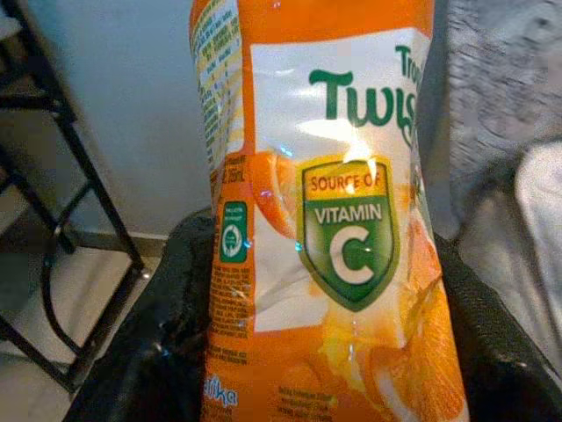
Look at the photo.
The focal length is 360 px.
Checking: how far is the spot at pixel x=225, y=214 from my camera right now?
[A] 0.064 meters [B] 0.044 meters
[A]

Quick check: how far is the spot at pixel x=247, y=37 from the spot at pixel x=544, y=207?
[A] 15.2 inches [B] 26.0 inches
[A]

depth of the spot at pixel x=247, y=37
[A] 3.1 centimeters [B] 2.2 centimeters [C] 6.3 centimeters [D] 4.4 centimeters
[C]

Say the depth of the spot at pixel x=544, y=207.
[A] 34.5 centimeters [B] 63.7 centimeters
[A]

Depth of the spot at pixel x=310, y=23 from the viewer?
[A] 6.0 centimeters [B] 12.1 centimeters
[A]

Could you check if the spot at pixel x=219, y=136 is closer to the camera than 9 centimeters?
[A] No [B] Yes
[B]

